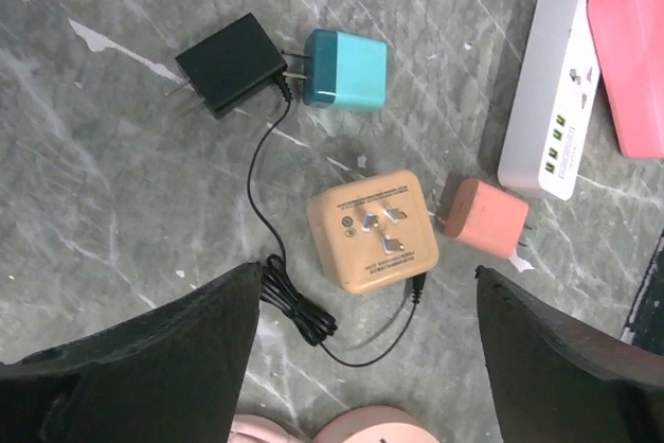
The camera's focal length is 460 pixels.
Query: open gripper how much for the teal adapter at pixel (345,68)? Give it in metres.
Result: Around 0.048 metres.
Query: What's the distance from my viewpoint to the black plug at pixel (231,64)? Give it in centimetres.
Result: Around 24.5 centimetres.
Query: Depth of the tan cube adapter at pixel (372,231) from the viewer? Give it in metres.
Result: Around 0.237 metres.
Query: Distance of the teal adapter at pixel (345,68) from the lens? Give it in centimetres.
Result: Around 26.1 centimetres.
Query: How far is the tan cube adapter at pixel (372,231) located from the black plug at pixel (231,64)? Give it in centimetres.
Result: Around 11.8 centimetres.
